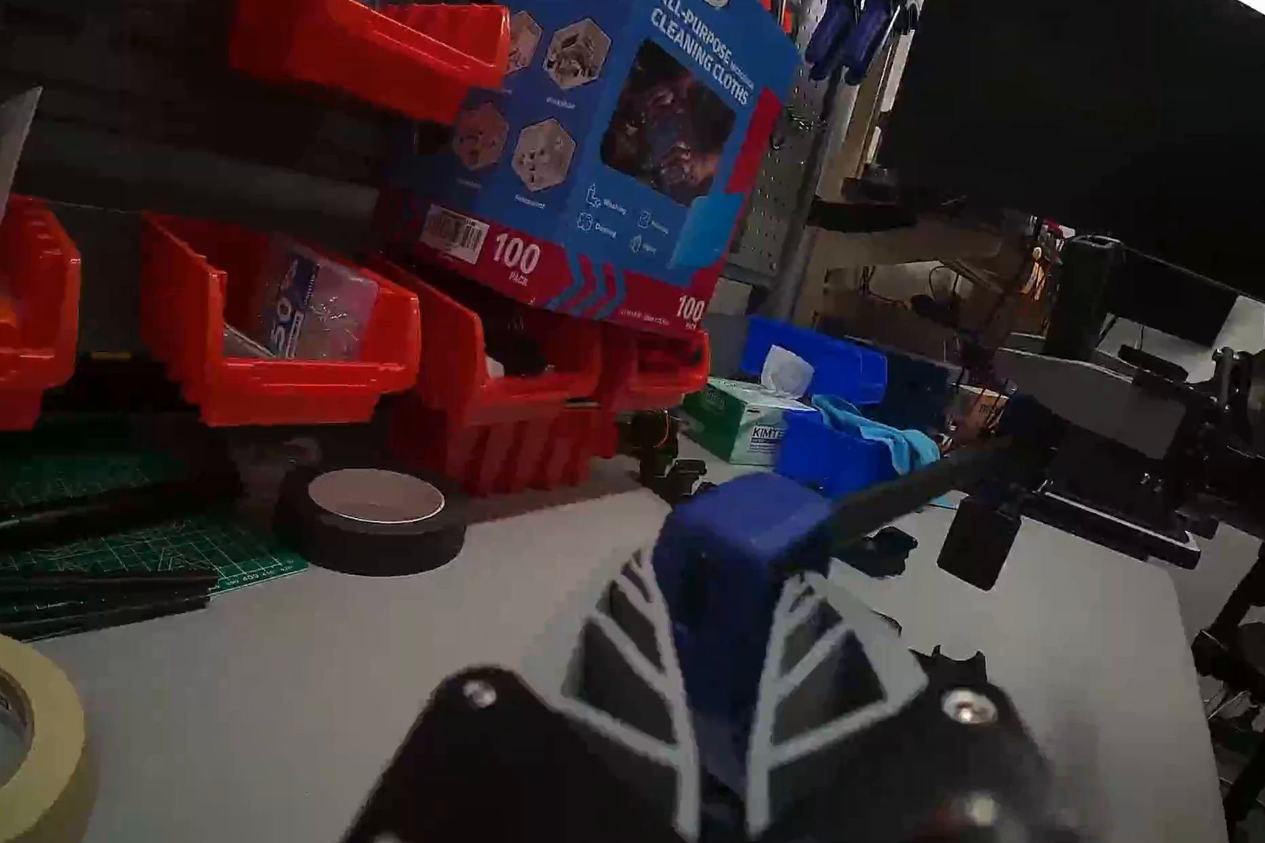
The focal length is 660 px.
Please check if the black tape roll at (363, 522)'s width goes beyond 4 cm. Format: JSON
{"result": true}
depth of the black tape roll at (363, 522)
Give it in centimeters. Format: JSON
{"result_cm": 34.7}
